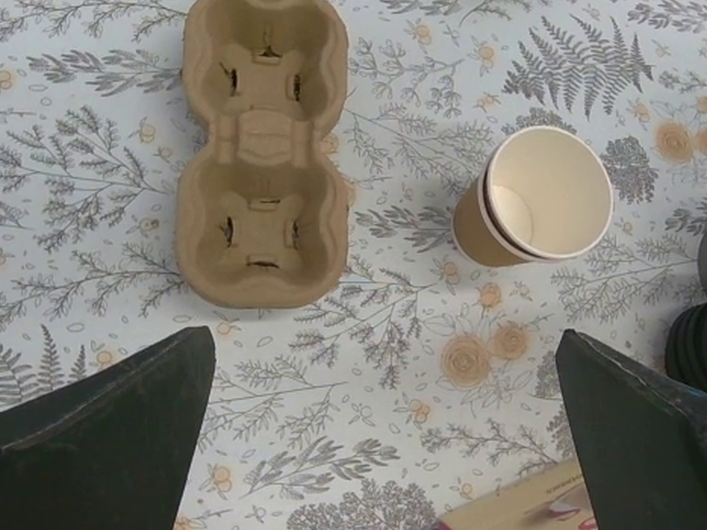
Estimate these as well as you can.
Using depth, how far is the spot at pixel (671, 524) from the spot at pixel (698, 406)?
0.019 metres.

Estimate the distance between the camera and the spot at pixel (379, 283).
0.446 metres.

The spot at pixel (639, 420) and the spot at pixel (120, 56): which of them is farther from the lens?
The spot at pixel (120, 56).

